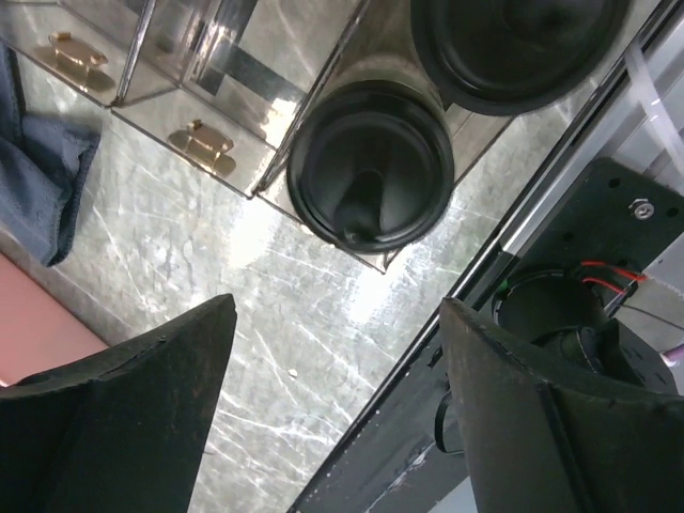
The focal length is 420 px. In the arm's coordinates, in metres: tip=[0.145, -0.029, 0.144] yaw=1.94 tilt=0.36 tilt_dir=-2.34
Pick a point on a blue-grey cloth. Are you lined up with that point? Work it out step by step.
Blue-grey cloth: at (46, 154)
Going straight down, the gripper lands at: (378, 171)
Offset right in the image ≈ -0.225 m
Offset up in the image ≈ 0.007 m
Image right, in the arm's axes = (cos(yaw), sin(yaw)) = (cos(1.94), sin(1.94)) = (-0.361, 0.933)
Image up, in the arm's axes = (-sin(yaw), cos(yaw)) = (-0.933, -0.361)
Move = offset right * image right + offset up * image up = -0.225 * (-0.361, 0.933) + 0.007 * (-0.933, -0.361) = (0.075, -0.212) m
Goal = tip + move = (0.145, -0.029) + (0.075, -0.212) = (0.220, -0.241) m
Length of the move = sqrt(0.075^2 + (-0.212)^2) = 0.225 m
Lined up (within 0.02 m)? 0.225 >= 0.02, so no
